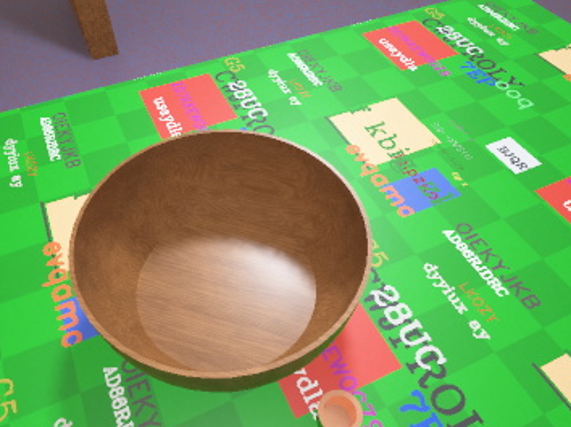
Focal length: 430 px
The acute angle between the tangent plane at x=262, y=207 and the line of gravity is 37 degrees.
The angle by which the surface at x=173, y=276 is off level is 0 degrees.
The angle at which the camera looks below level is 51 degrees.
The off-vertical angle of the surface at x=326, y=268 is 35 degrees.
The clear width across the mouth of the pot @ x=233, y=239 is 22 cm.
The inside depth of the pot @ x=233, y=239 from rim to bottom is 9 cm.
